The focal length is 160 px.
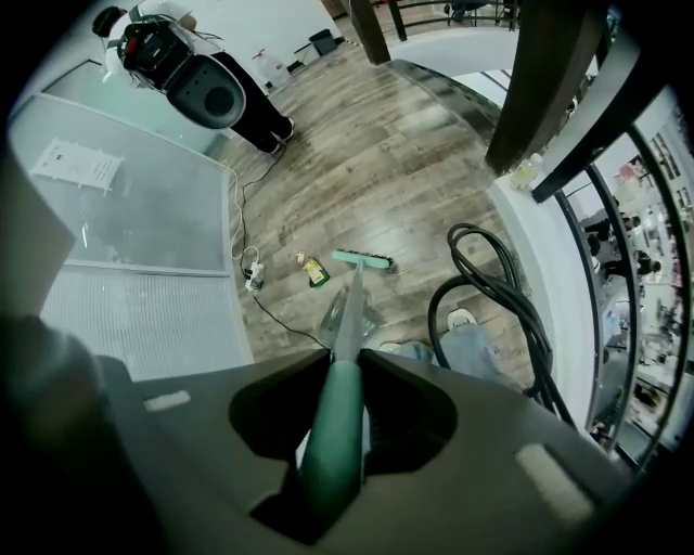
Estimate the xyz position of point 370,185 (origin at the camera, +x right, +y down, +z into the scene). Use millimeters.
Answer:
(122, -464, 818)

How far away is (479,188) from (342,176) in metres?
0.73

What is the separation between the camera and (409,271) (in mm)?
722

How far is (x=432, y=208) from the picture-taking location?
691mm

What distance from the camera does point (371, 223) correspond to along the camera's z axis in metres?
0.81

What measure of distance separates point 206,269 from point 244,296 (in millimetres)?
391

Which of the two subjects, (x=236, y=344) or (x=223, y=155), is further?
(x=223, y=155)

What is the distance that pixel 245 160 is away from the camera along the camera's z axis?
1.38m

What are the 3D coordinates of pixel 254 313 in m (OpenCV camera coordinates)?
(-0.709, 0.315, 1.137)

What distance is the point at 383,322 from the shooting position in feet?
2.48

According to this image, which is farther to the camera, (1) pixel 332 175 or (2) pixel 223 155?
(2) pixel 223 155

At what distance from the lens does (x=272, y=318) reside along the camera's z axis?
105.0 centimetres

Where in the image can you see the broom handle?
(349, 315)

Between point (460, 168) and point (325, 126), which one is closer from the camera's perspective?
point (460, 168)

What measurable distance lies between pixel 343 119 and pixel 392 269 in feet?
3.64

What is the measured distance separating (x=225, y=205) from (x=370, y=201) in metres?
1.54

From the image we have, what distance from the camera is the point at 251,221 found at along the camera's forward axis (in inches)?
47.89

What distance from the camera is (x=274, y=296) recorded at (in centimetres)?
104.9
